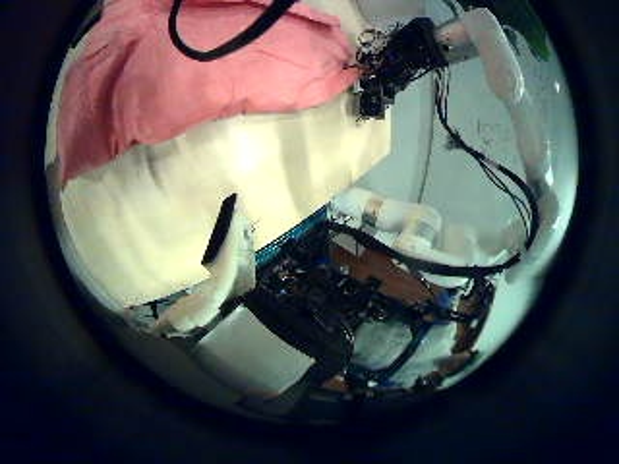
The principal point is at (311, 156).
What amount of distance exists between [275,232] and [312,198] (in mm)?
116

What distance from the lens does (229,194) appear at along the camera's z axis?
209 millimetres

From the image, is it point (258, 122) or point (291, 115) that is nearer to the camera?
point (258, 122)

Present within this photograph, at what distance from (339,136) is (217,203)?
30.2cm

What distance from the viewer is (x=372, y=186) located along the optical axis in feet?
4.446

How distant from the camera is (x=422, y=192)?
999mm

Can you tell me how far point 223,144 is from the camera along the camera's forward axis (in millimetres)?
192

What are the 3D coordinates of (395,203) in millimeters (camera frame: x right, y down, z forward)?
(221, 125, 343)

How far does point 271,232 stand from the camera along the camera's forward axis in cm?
27.8

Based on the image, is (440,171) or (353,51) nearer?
(353,51)

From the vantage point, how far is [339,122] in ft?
1.175

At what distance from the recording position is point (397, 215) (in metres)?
0.317

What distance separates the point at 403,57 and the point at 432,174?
1.050 m

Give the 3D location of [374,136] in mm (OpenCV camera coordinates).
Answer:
(227, -74, 505)

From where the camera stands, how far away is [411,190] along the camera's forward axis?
1.074 m

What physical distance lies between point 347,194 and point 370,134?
8.65 inches

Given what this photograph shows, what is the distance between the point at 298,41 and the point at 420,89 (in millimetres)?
951

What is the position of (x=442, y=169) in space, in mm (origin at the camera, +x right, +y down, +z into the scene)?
(942, 91, 831)

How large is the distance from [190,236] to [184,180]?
96 millimetres

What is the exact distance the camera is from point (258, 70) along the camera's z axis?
172mm

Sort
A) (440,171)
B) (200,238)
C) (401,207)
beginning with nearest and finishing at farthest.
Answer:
(200,238) < (401,207) < (440,171)

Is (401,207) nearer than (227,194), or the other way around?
(227,194)

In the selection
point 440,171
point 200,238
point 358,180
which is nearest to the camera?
point 200,238
